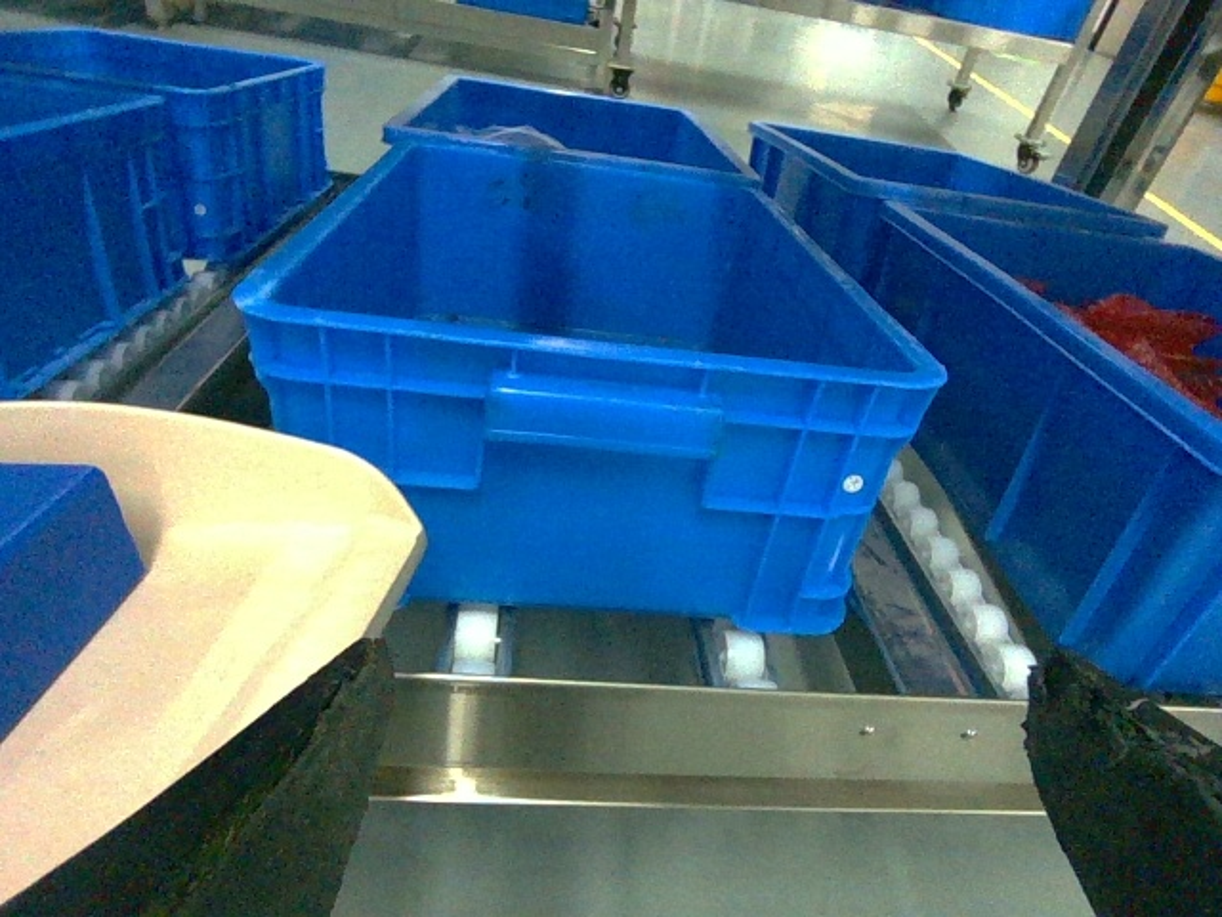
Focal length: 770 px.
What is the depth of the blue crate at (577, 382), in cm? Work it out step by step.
Physical size ≈ 30.0 cm
Opposite edges: (253, 352), (920, 415)
Apparent size = √((920 - 253)² + (415 - 352)²) = 670 px
Depth = focal length · physical size / apparent size = 770 · 30.0 / 670 = 34.5 cm
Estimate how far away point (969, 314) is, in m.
0.583
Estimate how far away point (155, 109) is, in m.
0.667
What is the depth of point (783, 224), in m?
0.621
